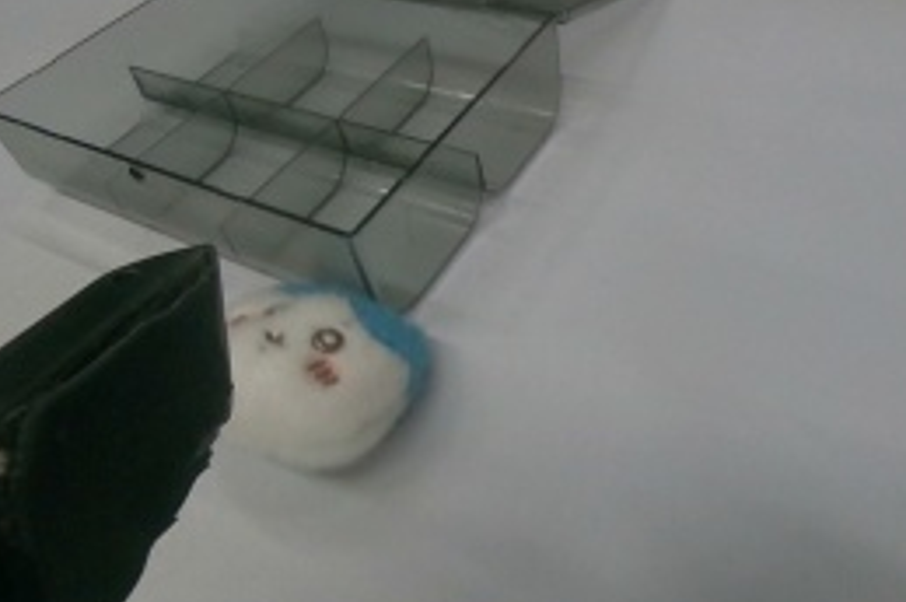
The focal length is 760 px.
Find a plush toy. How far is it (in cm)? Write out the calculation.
Location: (330, 355)
Edge pixels: (328, 288), (328, 467)
Apparent size = 467 - 288 = 179 px
True size ~ 4.8 cm
Distance = focal length * true size / apparent size = 760 * 4.8 / 179 = 20.4 cm
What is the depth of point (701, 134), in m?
0.29
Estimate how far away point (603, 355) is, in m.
0.22
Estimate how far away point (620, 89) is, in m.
0.31
